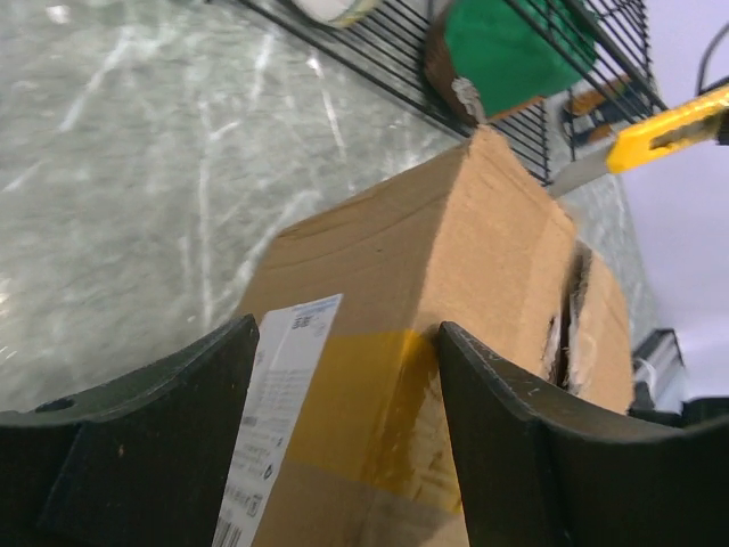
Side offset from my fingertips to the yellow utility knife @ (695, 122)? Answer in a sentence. The left/right displacement of the yellow utility knife relative to the tool tip is 5.7 inches right.
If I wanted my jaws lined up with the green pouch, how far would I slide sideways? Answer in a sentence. Centering the tool tip on the green pouch calls for a sideways translation of 5.1 inches right.
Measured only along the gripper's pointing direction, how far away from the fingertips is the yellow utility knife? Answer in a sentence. The axial distance from the jaws to the yellow utility knife is 3.4 inches.
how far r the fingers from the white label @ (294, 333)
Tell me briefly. Distance from the fingertips to the white label @ (294, 333): 2.2 inches.
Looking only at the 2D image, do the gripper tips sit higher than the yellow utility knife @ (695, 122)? No.
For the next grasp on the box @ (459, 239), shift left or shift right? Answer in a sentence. In the photo, the box is found to the right of the gripper.
